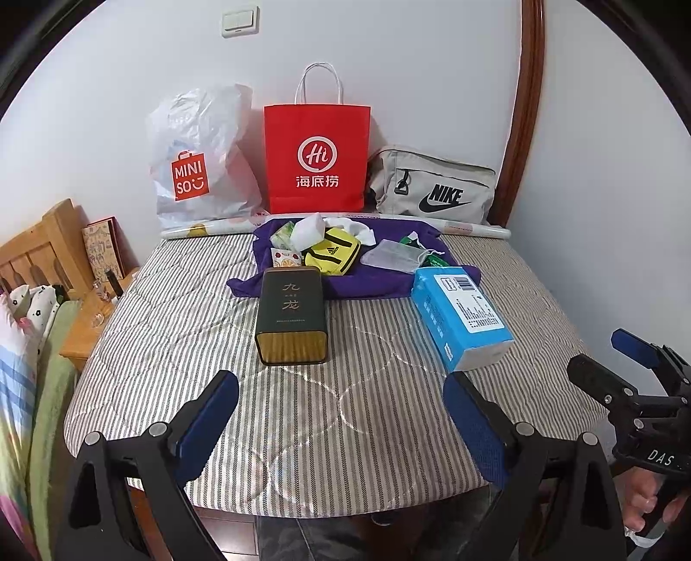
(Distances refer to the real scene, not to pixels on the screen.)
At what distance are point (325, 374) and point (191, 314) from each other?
9.03 inches

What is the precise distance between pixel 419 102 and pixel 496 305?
1.793 feet

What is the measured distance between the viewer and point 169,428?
0.064 m

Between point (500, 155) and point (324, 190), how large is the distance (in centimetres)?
59.4

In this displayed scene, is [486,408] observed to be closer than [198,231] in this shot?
Yes

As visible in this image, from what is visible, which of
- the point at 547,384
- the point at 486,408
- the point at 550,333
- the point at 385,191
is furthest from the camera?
the point at 385,191

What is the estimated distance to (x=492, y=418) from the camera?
0.233 ft

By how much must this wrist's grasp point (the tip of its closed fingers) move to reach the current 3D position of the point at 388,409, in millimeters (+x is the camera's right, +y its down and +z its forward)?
(54, 91, 149)

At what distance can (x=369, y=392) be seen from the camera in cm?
29.4

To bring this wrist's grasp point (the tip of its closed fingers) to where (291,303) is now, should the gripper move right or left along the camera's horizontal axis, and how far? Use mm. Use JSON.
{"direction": "left", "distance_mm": 58}

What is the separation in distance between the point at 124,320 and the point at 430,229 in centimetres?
62.4

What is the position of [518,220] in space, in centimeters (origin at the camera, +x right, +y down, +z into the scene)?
(57.4, -25.3, 69.7)

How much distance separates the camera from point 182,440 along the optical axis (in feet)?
0.200

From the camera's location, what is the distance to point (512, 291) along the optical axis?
0.461 meters

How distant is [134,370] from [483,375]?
48.0 cm

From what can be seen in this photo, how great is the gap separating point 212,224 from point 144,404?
1.318ft

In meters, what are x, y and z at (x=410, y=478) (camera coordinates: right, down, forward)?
(0.070, 0.183, 0.219)

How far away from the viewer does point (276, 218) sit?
0.533 m

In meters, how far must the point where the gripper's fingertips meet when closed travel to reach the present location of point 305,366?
0.195

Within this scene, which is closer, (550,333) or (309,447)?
(309,447)

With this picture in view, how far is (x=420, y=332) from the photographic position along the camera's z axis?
368 mm

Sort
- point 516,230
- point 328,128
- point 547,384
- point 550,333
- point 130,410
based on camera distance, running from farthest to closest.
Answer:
point 516,230 > point 328,128 > point 550,333 > point 547,384 > point 130,410

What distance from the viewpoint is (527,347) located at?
351 mm

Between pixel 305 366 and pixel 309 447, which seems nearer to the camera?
pixel 309 447

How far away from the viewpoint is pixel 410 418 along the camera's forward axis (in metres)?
0.271

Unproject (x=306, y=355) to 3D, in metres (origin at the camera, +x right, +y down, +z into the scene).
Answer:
(-0.041, 0.067, 0.305)

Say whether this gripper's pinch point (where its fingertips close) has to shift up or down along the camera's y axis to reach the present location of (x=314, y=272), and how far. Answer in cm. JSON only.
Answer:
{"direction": "up", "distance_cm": 7.0}
